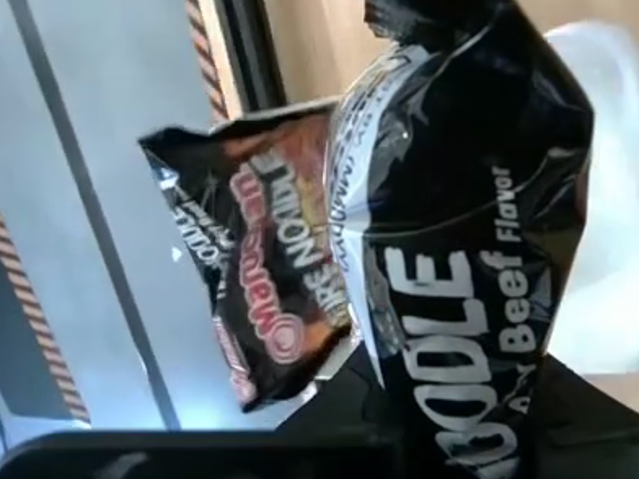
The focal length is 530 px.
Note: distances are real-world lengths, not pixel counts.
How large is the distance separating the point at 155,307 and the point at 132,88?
709mm

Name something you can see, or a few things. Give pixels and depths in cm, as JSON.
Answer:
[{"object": "dark Maruchan beef noodle packet", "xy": [457, 215], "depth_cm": 5.9}]

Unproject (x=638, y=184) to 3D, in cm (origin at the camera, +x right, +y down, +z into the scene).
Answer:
(15.6, -2.7, 23.9)

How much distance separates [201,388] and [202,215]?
1.789 m

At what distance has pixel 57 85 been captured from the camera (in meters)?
1.694

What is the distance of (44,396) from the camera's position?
7.767 ft

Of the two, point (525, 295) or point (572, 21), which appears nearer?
point (525, 295)

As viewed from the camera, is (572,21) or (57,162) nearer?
(572,21)

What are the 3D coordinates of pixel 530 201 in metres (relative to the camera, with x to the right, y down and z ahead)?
(0.024, -0.004, 0.058)

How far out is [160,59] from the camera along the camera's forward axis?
1.479 meters

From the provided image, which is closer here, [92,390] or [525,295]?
[525,295]

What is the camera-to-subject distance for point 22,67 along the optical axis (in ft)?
5.707

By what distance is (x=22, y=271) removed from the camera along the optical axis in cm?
211.3

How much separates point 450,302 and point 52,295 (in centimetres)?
225.2

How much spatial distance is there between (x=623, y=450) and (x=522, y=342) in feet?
0.071

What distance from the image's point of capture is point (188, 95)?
1479mm

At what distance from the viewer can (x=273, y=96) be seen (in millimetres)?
310

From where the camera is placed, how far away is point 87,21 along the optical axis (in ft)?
5.091
